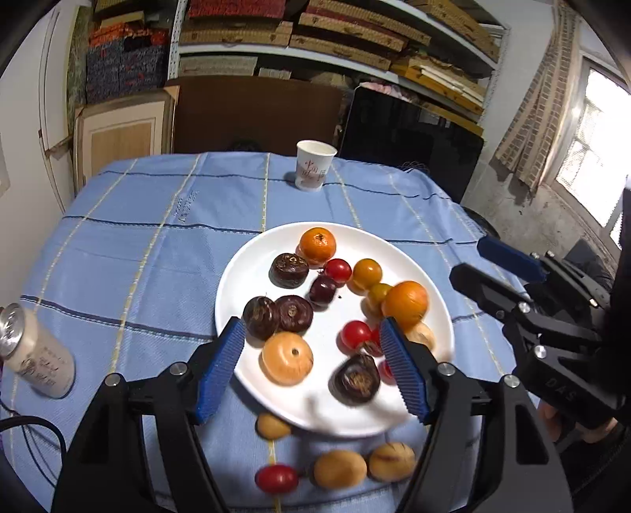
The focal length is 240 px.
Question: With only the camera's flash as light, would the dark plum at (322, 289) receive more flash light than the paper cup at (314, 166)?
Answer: Yes.

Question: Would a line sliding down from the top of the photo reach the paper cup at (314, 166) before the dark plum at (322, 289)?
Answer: Yes.

